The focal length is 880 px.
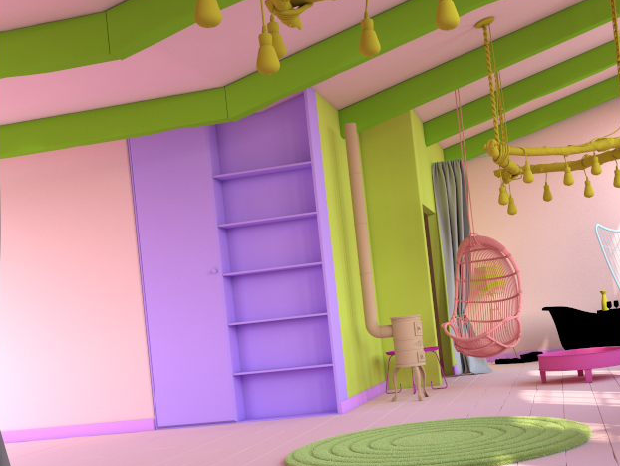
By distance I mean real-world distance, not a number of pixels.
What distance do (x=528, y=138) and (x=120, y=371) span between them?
728cm

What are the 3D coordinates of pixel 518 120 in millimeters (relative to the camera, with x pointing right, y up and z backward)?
(3061, 1649, -12932)

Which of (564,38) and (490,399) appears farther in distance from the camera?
(564,38)

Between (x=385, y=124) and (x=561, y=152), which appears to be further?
(x=385, y=124)

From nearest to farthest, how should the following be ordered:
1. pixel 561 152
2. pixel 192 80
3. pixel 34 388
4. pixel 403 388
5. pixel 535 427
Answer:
1. pixel 535 427
2. pixel 192 80
3. pixel 561 152
4. pixel 34 388
5. pixel 403 388

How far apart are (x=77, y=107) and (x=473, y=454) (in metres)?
4.86

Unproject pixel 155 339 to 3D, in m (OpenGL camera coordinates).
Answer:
(-1.47, -1.02, -8.51)

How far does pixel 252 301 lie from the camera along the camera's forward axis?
854 centimetres

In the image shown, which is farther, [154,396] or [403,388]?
[403,388]

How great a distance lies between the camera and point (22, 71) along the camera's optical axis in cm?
588

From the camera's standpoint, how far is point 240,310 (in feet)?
28.1

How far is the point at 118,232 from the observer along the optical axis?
28.6ft

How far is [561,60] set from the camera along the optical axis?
10.8 metres

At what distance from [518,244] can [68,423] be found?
23.4 feet

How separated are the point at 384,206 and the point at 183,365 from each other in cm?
317

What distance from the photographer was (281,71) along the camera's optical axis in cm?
752

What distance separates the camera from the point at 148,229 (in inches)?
339

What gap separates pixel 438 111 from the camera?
433 inches

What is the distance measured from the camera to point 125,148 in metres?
8.76

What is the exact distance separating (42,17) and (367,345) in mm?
5025

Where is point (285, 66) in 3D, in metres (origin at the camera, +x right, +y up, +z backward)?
(-0.20, 1.39, -7.51)

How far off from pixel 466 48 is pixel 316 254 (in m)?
2.64

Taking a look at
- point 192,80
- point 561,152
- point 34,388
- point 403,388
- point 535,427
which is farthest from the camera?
point 403,388
